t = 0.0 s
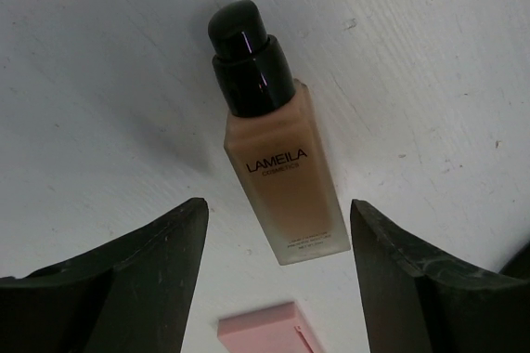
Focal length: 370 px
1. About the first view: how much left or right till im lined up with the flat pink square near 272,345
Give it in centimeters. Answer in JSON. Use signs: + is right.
{"right_cm": -0.6}
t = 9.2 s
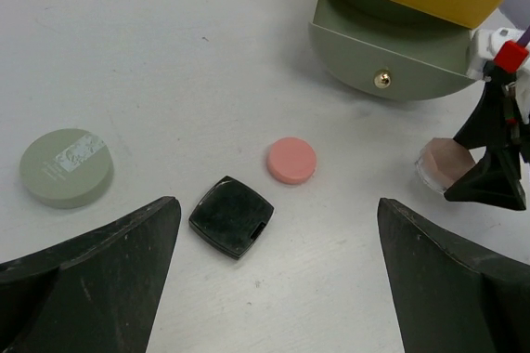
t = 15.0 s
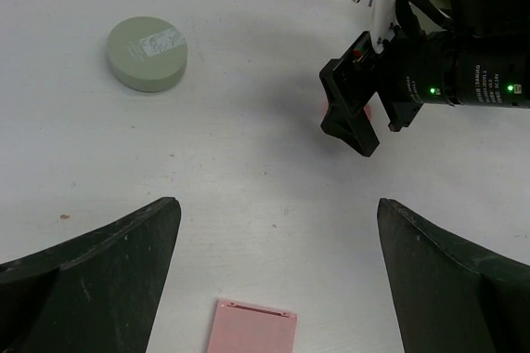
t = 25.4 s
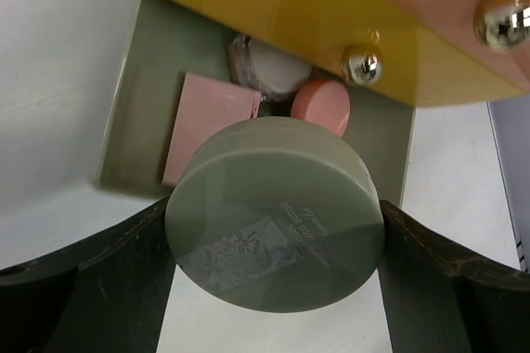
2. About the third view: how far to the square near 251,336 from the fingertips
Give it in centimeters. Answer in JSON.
{"estimate_cm": 21.2}
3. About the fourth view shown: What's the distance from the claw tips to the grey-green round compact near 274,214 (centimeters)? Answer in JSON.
{"estimate_cm": 3.6}
